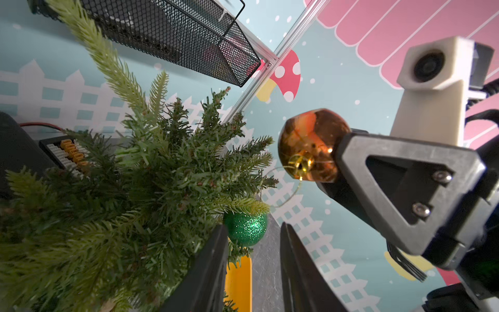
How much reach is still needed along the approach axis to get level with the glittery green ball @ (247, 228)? 79 mm
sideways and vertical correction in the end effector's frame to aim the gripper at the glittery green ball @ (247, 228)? Left by 5 mm, down by 75 mm
